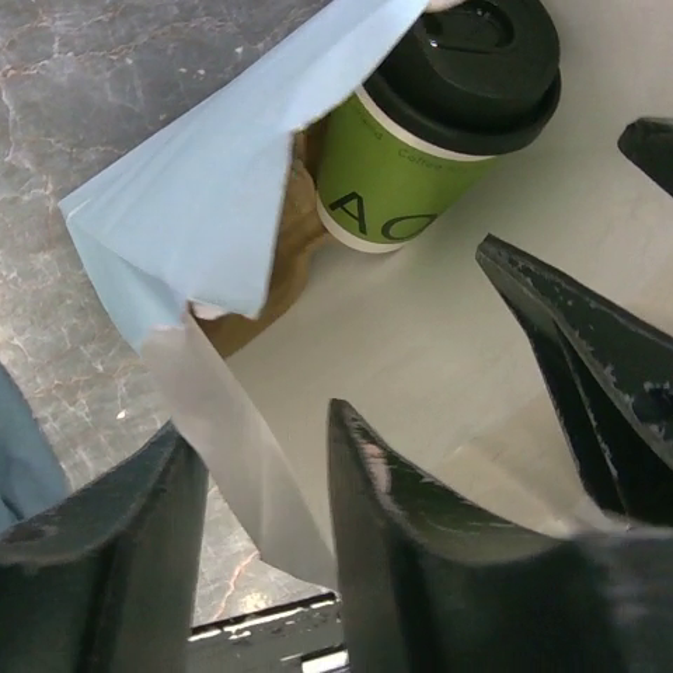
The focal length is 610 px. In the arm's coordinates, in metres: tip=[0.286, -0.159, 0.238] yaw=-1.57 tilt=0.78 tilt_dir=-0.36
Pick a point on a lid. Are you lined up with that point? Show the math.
Lid: at (463, 84)
Spot straight below the gripper: (145, 310)
Gap right in the picture ≈ 0.093 m
Gap up in the picture ≈ 0.095 m
Picture right, in the arm's axes = (cos(yaw), sin(yaw)) = (cos(-1.57), sin(-1.57)) = (0.001, -1.000)
Picture up, in the arm's axes = (-sin(yaw), cos(yaw)) = (1.000, 0.001)
Move = gap right * picture right + gap up * picture up = 0.093 * (0.001, -1.000) + 0.095 * (1.000, 0.001) = (0.095, -0.093) m
New position = tip + move = (0.286, -0.159) + (0.095, -0.093) = (0.381, -0.252) m
Distance to move = sqrt(0.095^2 + (-0.093)^2) = 0.133 m
Lined up (within 0.02 m)? 0.133 >= 0.02, so no
